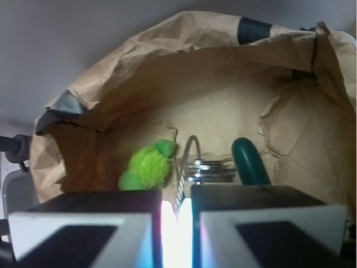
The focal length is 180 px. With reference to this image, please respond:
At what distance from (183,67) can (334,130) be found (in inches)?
6.34

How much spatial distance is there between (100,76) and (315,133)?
20.9 centimetres

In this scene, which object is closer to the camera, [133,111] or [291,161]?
[291,161]

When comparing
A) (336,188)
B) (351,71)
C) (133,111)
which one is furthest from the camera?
(133,111)

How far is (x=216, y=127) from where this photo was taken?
21.0cm

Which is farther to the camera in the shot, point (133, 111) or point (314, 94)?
point (133, 111)

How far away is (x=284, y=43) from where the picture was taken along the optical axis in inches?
4.62

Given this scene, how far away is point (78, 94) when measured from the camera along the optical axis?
0.457 feet

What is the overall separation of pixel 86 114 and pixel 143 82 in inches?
2.61

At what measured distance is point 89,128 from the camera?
0.687ft

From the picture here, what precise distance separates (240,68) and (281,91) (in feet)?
0.16

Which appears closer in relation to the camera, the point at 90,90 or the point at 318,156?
the point at 90,90

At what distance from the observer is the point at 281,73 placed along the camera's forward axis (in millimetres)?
190

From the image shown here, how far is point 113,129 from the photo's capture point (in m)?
0.24

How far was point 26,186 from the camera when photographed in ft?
0.99

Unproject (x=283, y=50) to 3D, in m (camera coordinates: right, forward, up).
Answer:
(0.081, 0.125, 0.061)

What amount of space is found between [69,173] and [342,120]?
0.27m

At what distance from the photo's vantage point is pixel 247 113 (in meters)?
0.20

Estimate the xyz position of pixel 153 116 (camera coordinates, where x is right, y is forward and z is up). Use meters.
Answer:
(-0.020, 0.230, 0.025)

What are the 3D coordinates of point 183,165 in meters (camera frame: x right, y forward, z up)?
(0.015, 0.211, -0.032)

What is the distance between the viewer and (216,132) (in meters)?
0.21

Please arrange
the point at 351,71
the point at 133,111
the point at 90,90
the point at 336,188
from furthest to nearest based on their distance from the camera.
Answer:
the point at 133,111, the point at 336,188, the point at 90,90, the point at 351,71

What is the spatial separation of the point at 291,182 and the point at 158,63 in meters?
0.17
